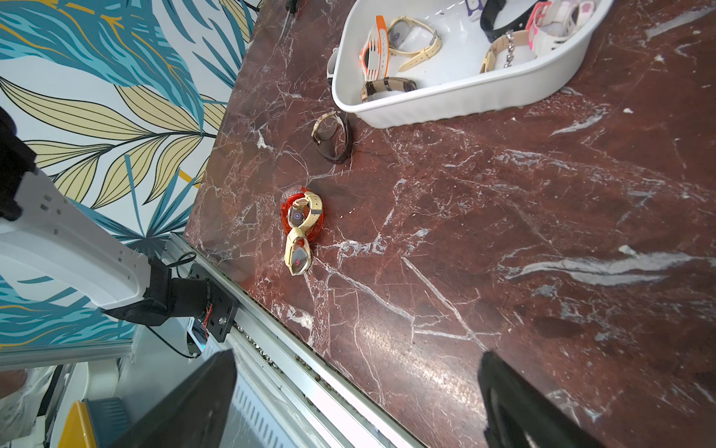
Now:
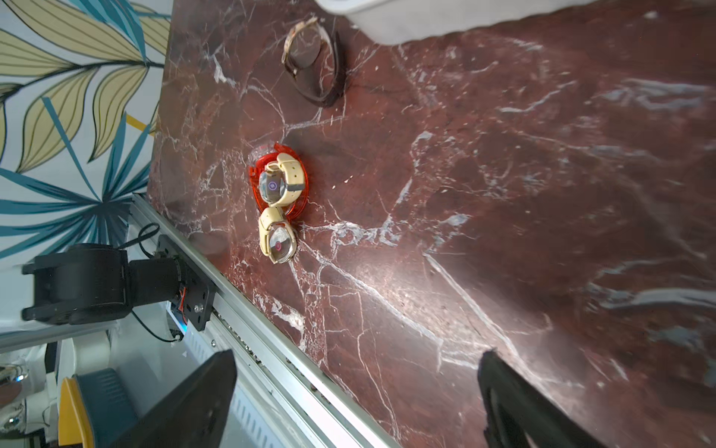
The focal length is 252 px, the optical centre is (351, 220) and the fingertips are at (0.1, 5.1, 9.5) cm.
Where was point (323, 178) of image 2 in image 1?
[334, 211]
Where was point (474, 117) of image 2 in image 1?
[430, 170]
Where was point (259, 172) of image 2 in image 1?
[288, 207]
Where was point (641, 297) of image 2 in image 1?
[525, 270]
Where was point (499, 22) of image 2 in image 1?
[440, 119]
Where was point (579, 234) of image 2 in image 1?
[490, 235]
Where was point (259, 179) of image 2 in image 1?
[288, 211]
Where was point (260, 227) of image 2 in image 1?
[287, 242]
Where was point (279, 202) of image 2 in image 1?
[303, 225]
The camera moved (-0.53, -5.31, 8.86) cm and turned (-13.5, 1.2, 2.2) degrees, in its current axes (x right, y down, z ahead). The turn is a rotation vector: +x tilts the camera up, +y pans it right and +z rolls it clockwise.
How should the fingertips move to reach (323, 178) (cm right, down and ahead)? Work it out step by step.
Match in image 1: (334, 211)
Lens distortion: small, but non-square pixels can throw off triangulation
Depth ≈ 24.9 cm
Right of the camera ≈ -2.8 cm
Down from the camera ≈ -3.8 cm
Offset = (right, down, depth) − fingertips = (-2.8, -3.8, 24.9) − (0.1, 5.1, 9.5) = (-2.9, -8.9, 15.4) cm
Would closing now pinch that exact spot? no
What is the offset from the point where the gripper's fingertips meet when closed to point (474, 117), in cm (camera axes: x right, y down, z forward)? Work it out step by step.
Match in image 1: (430, 170)
Lens distortion: small
Without the rotation = (430, 170) rotated by (13.5, -1.2, -2.2) degrees = (427, 101)
Parallax in x = 427 − 474 = -47 px
Pixels from centre = 427 − 351 = 76 px
Depth = (focal length × move right − pixels from centre × move ahead) / parallax = (252 × (-0.53) − 76 × 8.86) / (-47) = (-133.56 − 673.36) / (-47) = -806.92 / (-47) = 17.2 cm
Right of the camera ≈ 8.5 cm
Down from the camera ≈ -6.5 cm
Offset = (right, down, depth) − fingertips = (8.5, -6.5, 17.2) − (0.1, 5.1, 9.5) = (8.4, -11.6, 7.7) cm
Would closing now pinch that exact spot? no
